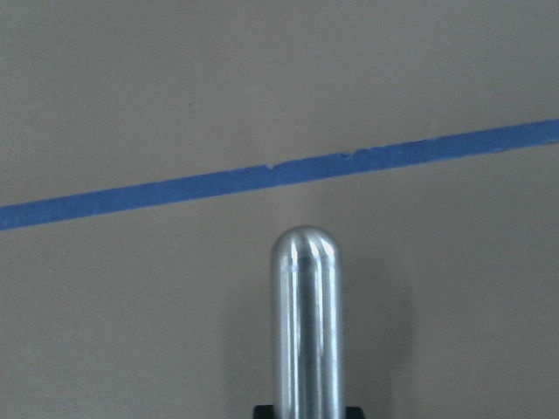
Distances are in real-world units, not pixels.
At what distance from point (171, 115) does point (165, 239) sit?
0.058 metres

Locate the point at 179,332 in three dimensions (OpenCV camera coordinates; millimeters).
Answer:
(-45, 54, 183)

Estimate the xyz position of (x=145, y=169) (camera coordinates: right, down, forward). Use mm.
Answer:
(-62, -19, 187)

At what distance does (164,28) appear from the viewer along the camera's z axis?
0.190 m

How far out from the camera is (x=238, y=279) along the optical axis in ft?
0.604

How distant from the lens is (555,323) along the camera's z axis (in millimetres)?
185

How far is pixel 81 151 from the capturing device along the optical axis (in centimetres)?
18.8

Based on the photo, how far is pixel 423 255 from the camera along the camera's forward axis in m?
0.186

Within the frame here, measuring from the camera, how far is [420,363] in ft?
0.597

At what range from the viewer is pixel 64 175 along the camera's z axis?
0.187 meters

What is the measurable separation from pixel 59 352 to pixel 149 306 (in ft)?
0.149

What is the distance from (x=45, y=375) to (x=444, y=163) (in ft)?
0.677

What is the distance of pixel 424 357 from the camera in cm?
18.2

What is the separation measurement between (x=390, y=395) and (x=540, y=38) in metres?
0.183

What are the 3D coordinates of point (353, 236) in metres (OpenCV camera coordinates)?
(0.034, 0.011, 0.186)

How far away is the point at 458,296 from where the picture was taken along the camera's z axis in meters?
0.185

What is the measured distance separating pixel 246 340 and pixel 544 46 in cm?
19.9

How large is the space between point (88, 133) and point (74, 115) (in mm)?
11
